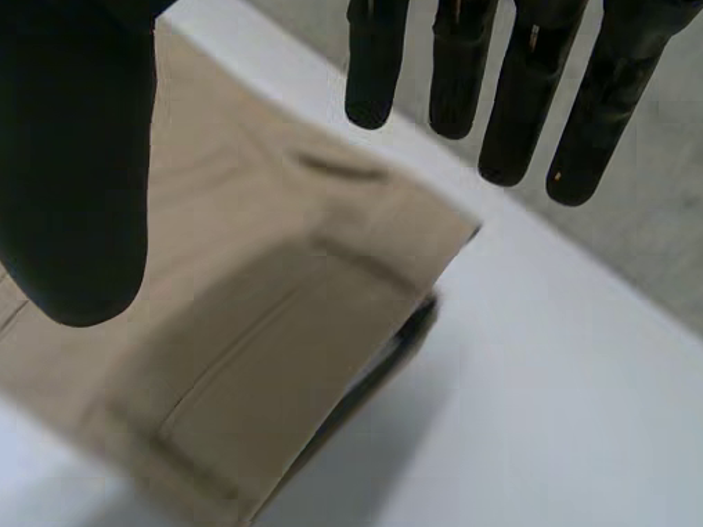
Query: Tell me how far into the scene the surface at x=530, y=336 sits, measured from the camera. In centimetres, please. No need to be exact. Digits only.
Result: 39
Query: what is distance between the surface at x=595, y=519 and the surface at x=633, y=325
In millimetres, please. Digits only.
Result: 282
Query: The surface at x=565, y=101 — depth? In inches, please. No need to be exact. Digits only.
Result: 22
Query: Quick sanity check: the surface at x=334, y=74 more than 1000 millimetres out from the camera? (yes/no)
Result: no
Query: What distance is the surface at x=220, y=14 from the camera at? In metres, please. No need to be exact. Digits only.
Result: 0.64
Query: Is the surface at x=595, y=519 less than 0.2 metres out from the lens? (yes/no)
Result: no
